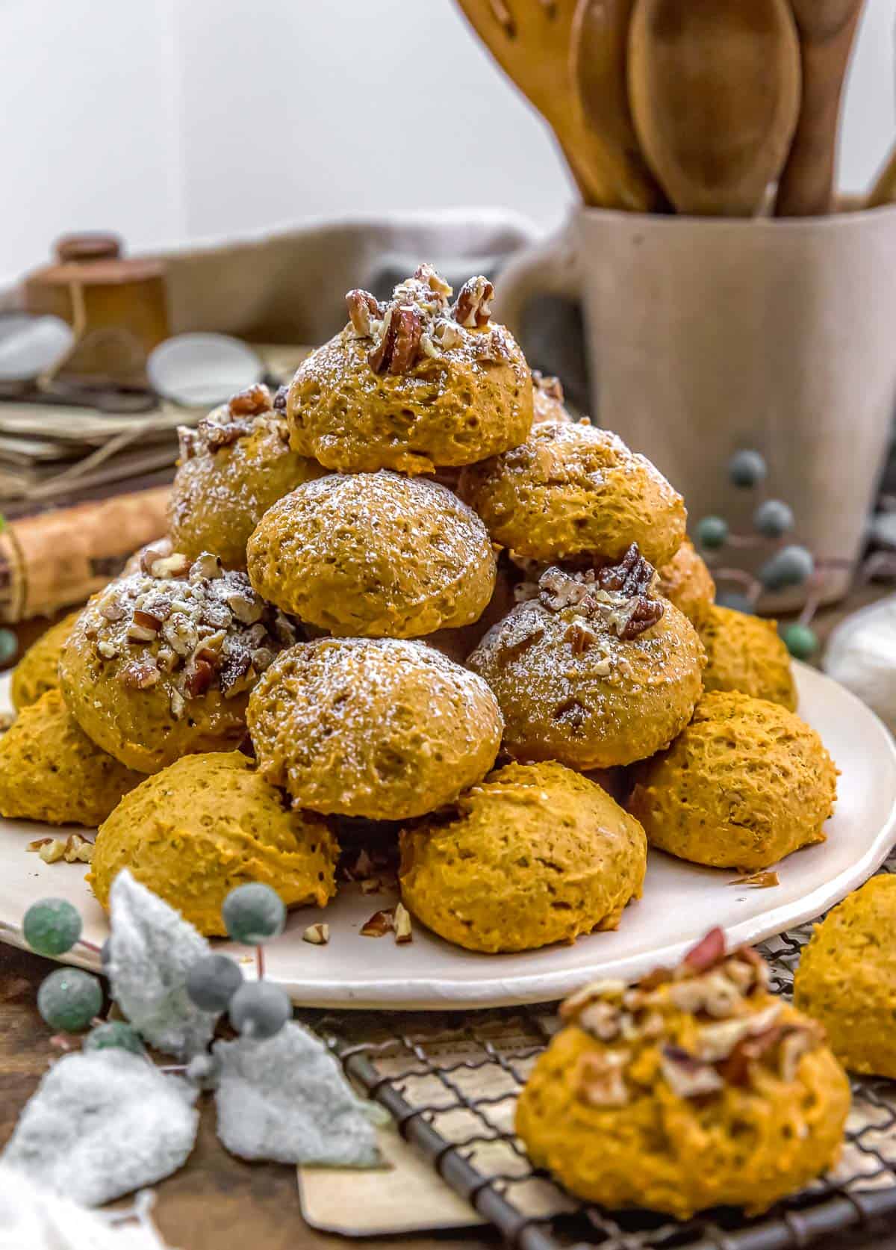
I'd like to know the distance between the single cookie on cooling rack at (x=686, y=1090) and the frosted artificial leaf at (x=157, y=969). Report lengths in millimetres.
approximately 109 mm

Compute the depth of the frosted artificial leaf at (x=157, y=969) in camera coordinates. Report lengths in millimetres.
approximately 424 mm

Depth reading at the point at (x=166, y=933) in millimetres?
approximately 422 mm

